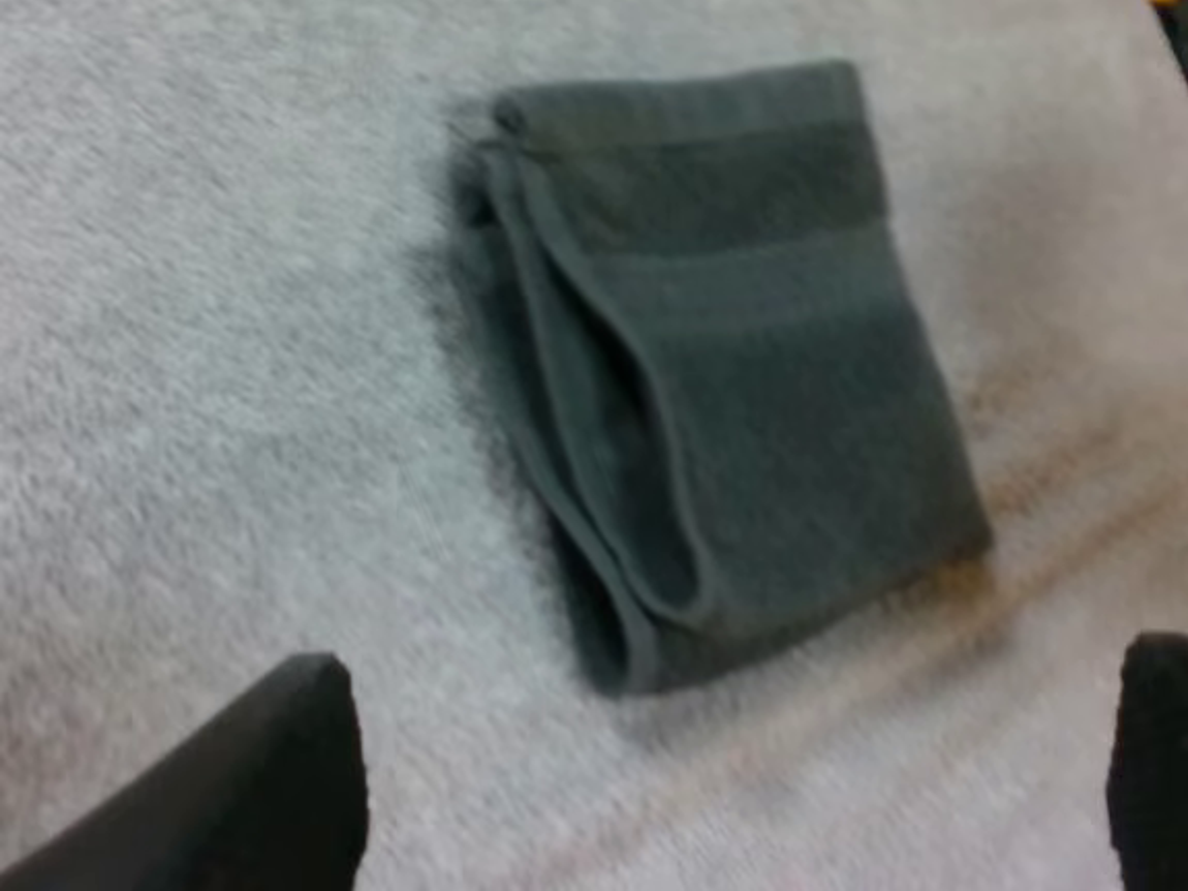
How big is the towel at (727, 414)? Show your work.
Actual span ≈ 16.3 cm
Opposite edges: (632, 84), (792, 636)
Span in the image = √((792 − 632)² + (636 − 84)²) = 575 px
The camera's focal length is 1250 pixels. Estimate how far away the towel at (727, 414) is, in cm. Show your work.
Depth = focal length × actual span / span in the image = 1250 × 16.3 / 575 = 35.4 cm
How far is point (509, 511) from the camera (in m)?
0.319
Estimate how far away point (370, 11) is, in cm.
34.2
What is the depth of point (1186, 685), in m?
0.089
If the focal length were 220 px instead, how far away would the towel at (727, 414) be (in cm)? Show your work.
Depth = focal length × actual span / span in the image = 220 × 16.3 / 575 = 6.2 cm
